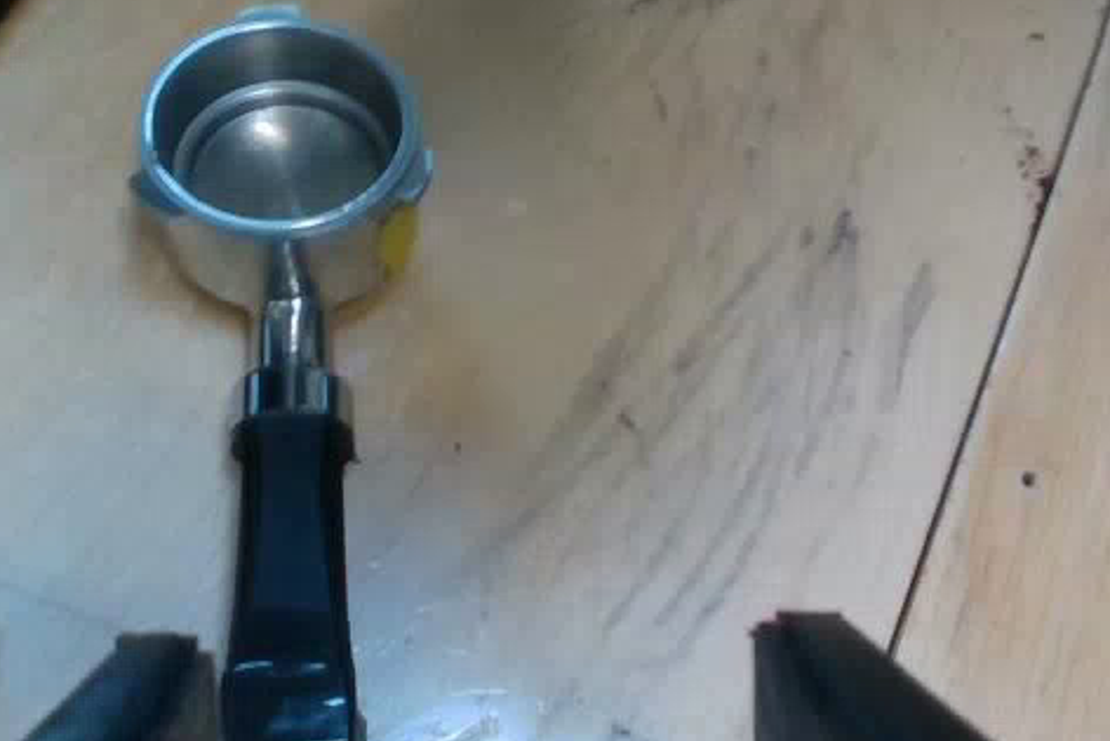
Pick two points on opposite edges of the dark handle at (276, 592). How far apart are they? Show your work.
True span ~ 2.1 cm
Endpoints: (236, 593), (344, 591)
Span in the image = sqrt((344 - 236)**2 + (593 - 591)**2) = 108 px
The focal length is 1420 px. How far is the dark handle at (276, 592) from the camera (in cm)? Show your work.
Depth = focal length * true span / span in the image = 1420 * 2.1 / 108 = 27.6 cm
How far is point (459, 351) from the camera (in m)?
0.32
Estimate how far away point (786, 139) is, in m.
0.36
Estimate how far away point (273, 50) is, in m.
0.31
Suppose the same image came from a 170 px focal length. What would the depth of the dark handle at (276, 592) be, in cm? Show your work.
Depth = focal length * true span / span in the image = 170 * 2.1 / 108 = 3.3 cm
